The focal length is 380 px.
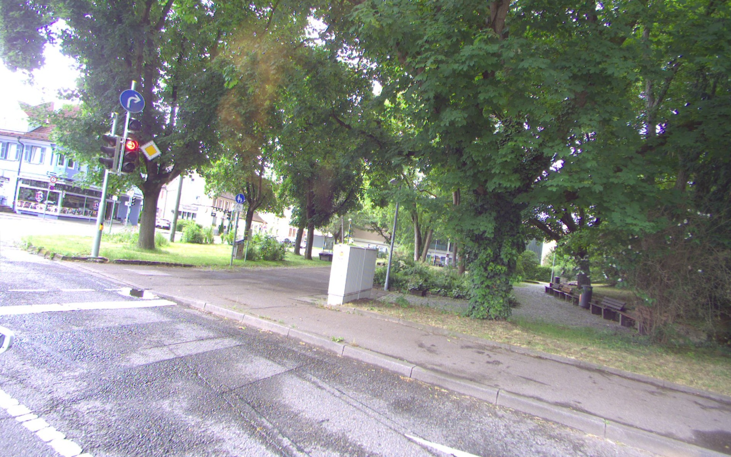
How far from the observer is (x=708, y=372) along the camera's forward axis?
6377 mm

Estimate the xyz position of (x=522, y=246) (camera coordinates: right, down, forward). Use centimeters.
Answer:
(354, 17, 858)

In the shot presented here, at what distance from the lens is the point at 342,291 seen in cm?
834

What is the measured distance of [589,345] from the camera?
769cm

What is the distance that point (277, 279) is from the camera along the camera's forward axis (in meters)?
13.2

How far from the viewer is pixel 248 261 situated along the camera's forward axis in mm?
18047

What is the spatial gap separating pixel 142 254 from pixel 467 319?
39.2ft

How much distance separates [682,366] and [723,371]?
58 cm

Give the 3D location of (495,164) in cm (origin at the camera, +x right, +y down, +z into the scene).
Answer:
(215, -119, 625)

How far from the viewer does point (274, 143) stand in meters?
25.4

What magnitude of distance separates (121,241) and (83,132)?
7.40m

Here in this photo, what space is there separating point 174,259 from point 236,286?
574 cm

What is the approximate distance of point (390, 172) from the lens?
11375 millimetres

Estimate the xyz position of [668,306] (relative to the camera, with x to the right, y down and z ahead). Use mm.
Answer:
(6273, 1352, 7811)

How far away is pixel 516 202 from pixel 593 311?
11666 millimetres

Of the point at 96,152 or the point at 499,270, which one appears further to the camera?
the point at 96,152

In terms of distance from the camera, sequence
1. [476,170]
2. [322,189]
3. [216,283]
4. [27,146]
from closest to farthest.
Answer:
[476,170], [216,283], [322,189], [27,146]

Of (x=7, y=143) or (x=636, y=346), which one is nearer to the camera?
(x=636, y=346)

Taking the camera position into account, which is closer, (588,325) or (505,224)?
(505,224)

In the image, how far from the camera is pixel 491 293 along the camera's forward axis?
8.54 meters

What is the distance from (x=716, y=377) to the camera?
19.9 feet

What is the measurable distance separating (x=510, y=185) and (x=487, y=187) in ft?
2.01

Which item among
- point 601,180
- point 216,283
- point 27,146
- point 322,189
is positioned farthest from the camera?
point 27,146
